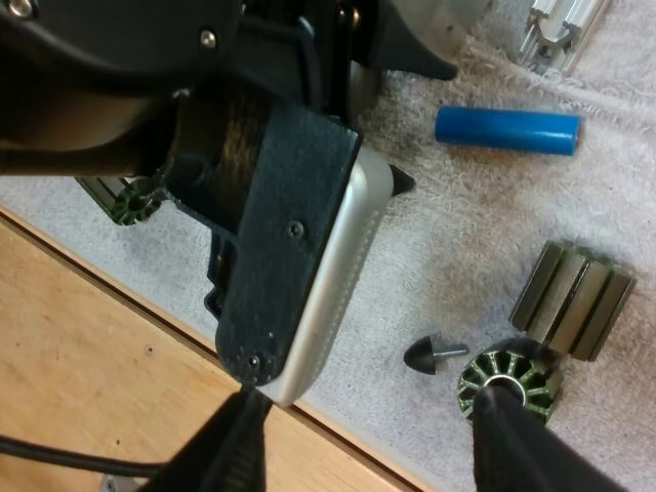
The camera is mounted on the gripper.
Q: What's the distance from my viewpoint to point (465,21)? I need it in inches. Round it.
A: Roughly 12 inches from the viewpoint.
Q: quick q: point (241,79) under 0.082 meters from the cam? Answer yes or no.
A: no
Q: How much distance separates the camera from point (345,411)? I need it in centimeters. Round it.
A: Around 35 centimeters.
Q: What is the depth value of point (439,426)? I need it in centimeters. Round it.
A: The camera is 32 centimeters from point (439,426).
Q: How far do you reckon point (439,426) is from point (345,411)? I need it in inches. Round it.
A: It comes to 2 inches.
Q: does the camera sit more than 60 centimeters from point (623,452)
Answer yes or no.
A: no
